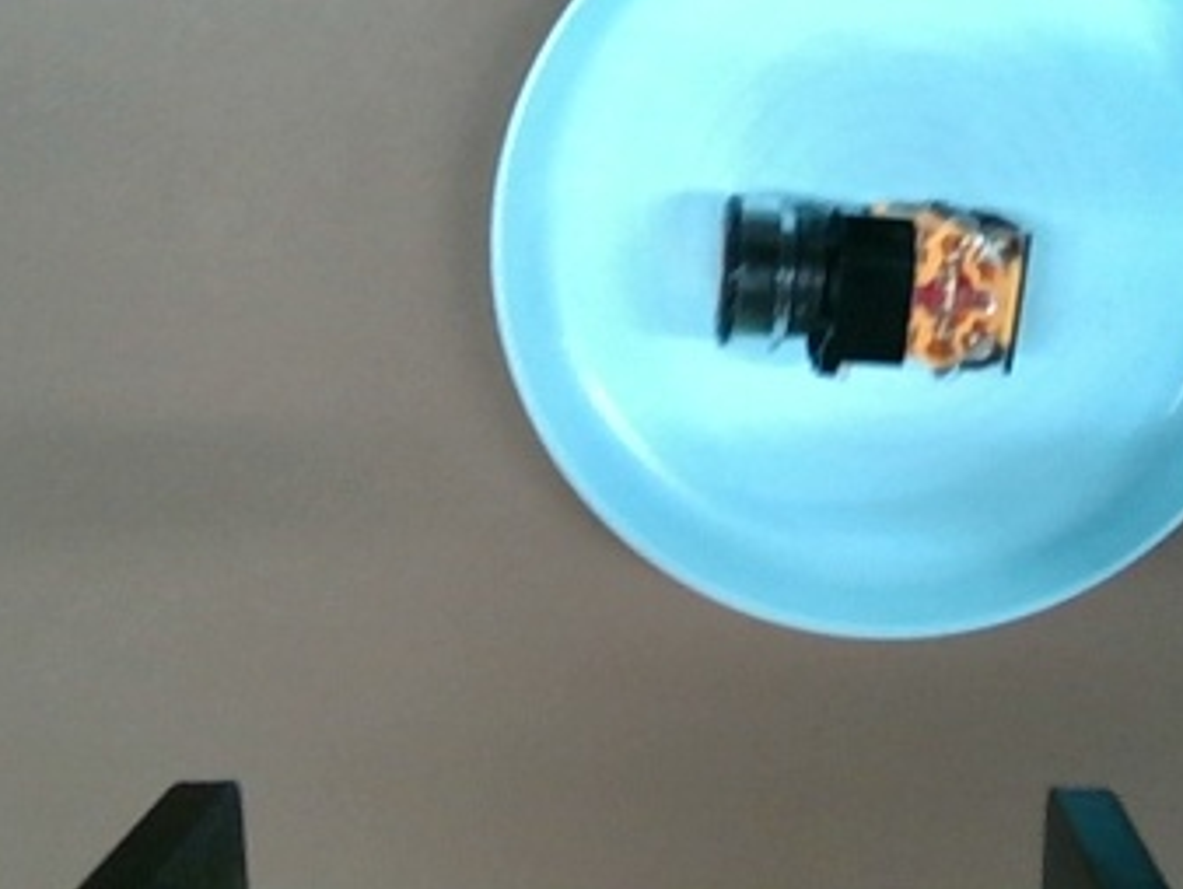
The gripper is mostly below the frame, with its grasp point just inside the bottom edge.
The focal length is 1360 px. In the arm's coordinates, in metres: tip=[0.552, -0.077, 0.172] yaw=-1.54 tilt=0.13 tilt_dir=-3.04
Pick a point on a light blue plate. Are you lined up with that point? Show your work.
Light blue plate: at (649, 456)
Going straight down, the gripper lands at: (679, 448)
Offset right in the image ≈ -0.008 m
Offset up in the image ≈ -0.001 m
Image right, in the arm's axes = (cos(yaw), sin(yaw)) = (cos(-1.54), sin(-1.54)) = (0.031, -1.000)
Image up, in the arm's axes = (-sin(yaw), cos(yaw)) = (1.000, 0.031)
Move = offset right × image right + offset up × image up = -0.008 × (0.031, -1.000) + (-0.001) × (1.000, 0.031) = (-0.001, 0.008) m
New position = tip + move = (0.552, -0.077) + (-0.001, 0.008) = (0.551, -0.069) m
Length of the move = √((-0.001)² + 0.008²) = 0.008 m
Lined up (within 0.02 m)? 0.008 < 0.02, so yes
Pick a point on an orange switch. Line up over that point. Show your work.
Orange switch: at (873, 292)
Going straight down, the gripper lands at: (679, 448)
Offset right in the image ≈ 0.043 m
Offset up in the image ≈ 0.044 m
Image right, in the arm's axes = (cos(yaw), sin(yaw)) = (cos(-1.54), sin(-1.54)) = (0.031, -1.000)
Image up, in the arm's axes = (-sin(yaw), cos(yaw)) = (1.000, 0.031)
Move = offset right × image right + offset up × image up = 0.043 × (0.031, -1.000) + 0.044 × (1.000, 0.031) = (0.045, -0.042) m
New position = tip + move = (0.552, -0.077) + (0.045, -0.042) = (0.597, -0.119) m
Length of the move = √(0.045² + (-0.042)²) = 0.062 m
Already lined up (within 0.02 m)? 0.062 ≥ 0.02, so no
